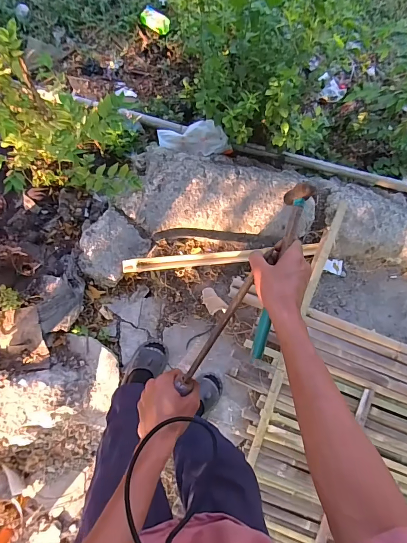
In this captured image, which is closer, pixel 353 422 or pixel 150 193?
pixel 353 422

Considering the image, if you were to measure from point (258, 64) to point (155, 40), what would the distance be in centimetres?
101.8

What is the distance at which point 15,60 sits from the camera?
4.288 ft

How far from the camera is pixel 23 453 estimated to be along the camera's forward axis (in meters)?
1.357

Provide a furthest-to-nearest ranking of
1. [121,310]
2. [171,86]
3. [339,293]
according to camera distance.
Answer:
[171,86], [339,293], [121,310]

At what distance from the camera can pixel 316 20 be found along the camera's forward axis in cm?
125.6

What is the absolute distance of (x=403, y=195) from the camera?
1825mm

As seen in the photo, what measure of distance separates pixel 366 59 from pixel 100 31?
5.600 ft

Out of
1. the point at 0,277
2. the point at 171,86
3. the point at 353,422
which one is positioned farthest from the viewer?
the point at 171,86

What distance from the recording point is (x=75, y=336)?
1319 mm

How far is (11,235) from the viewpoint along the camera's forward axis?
60.38 inches

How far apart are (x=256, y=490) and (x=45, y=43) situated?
2.594m

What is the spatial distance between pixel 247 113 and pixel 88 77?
128.3 cm

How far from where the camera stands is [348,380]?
1490 millimetres

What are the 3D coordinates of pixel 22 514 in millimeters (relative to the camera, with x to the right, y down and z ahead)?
(-741, 993, 1395)

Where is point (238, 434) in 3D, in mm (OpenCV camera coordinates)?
(148, 683, 1429)

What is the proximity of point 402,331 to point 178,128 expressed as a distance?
1522mm

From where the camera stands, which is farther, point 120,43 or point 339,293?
point 120,43

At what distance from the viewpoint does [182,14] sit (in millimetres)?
2057

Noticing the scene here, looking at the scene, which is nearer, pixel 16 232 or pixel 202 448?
pixel 202 448

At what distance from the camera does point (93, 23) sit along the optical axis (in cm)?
219.3

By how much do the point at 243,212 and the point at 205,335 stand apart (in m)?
0.567

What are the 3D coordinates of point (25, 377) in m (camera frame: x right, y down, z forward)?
(-0.644, 0.383, 1.236)
